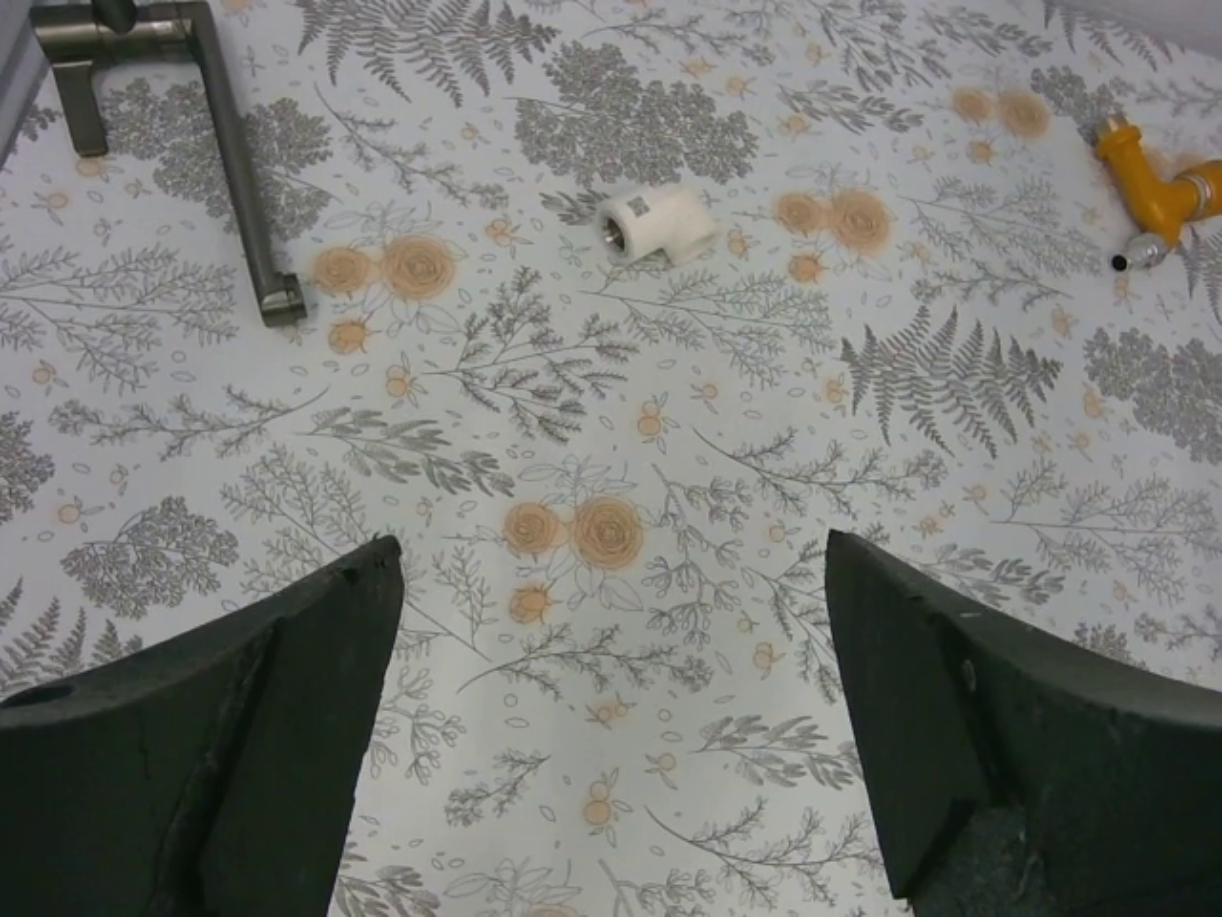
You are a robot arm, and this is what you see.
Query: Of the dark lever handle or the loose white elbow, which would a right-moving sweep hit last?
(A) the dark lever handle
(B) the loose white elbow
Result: (B)
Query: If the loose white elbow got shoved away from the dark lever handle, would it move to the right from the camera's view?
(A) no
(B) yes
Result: (B)
